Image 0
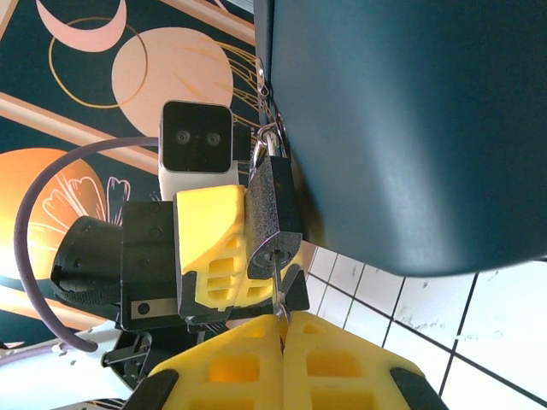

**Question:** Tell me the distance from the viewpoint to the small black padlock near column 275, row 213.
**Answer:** about 3.8 inches

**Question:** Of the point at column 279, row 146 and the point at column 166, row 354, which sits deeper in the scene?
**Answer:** the point at column 166, row 354

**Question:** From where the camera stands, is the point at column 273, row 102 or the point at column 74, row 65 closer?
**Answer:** the point at column 273, row 102

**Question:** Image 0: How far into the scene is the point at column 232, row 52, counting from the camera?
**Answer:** about 29.4 inches

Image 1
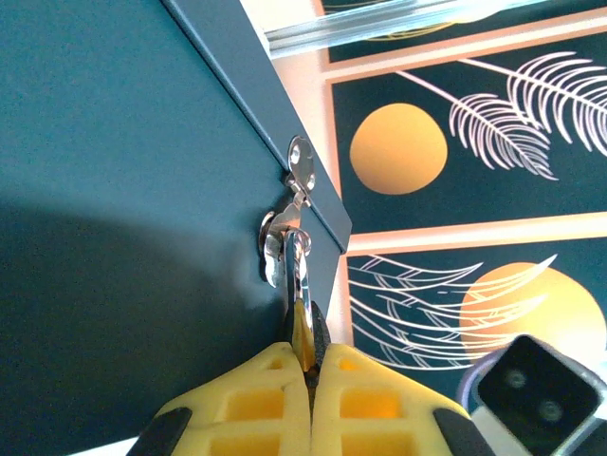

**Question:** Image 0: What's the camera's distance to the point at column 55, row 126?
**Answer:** about 26.0 inches

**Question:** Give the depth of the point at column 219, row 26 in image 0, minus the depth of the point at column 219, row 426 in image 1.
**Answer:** 26.7 inches

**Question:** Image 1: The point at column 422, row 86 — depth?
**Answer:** about 28.0 inches

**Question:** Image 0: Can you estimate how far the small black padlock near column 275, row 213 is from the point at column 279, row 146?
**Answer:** about 1.0 inches

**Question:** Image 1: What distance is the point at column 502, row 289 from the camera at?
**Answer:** about 26.0 inches

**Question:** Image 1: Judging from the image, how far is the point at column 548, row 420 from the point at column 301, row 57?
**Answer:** about 30.1 inches

